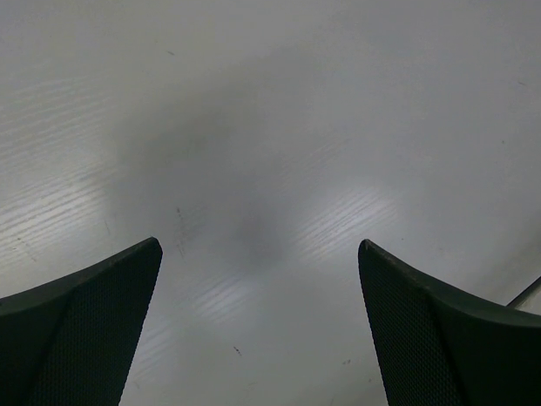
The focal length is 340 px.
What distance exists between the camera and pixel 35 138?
23.3 cm

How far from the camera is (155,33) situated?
0.254 metres

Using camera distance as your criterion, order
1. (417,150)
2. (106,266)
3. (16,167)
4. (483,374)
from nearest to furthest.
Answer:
(483,374) → (106,266) → (16,167) → (417,150)

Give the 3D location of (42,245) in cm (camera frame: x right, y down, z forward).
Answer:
(-16.2, 3.0, 24.0)

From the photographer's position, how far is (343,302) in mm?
337

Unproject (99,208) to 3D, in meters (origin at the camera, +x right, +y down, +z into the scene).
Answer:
(-0.126, 0.004, 0.252)

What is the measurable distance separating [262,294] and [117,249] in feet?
0.419

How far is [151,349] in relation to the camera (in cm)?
27.5

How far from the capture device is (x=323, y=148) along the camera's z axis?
31.3 cm

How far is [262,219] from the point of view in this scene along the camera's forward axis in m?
0.298

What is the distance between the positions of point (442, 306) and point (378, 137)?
0.278 m

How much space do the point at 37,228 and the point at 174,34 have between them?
17.3 centimetres

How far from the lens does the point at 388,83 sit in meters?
0.331

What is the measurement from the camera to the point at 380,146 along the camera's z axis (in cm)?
33.5

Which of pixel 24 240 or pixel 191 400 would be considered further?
pixel 191 400

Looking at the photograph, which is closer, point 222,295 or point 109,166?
point 109,166

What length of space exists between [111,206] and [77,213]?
2.4 cm

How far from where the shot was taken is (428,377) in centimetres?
8.2

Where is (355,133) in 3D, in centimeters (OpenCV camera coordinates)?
(8.1, -6.5, 32.4)

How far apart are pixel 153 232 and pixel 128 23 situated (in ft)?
0.506

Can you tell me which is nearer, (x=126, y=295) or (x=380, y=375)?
(x=126, y=295)

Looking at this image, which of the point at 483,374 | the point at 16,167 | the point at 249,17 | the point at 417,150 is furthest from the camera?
the point at 417,150

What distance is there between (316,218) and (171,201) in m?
0.131
